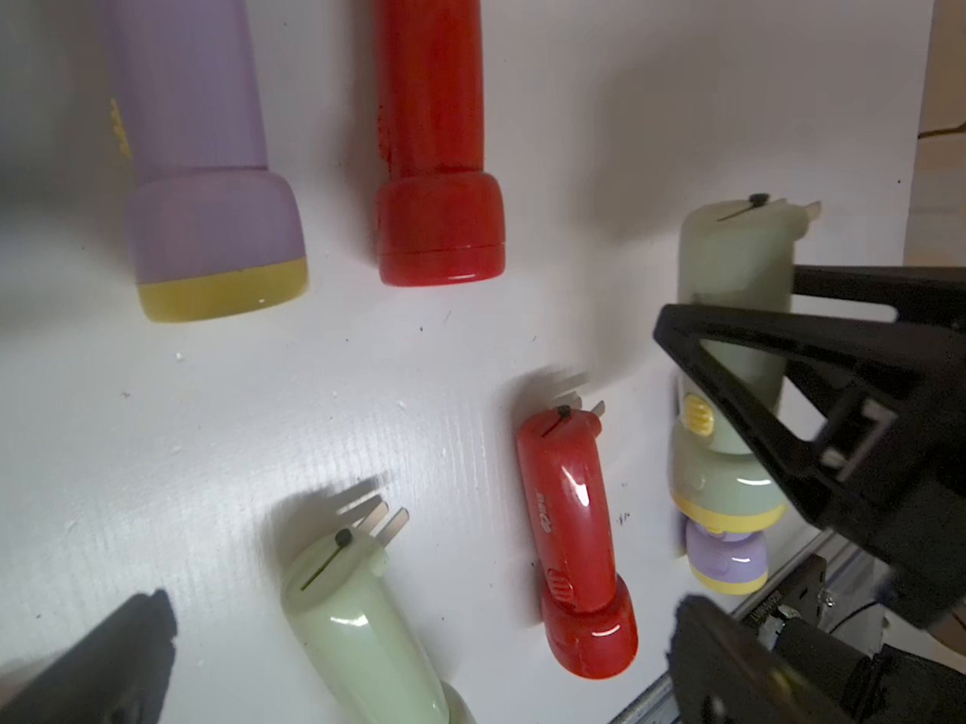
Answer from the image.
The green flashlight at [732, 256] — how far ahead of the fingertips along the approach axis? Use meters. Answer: 0.121
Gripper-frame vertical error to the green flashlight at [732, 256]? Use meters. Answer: 0.025 up
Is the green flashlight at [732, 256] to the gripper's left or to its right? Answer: right
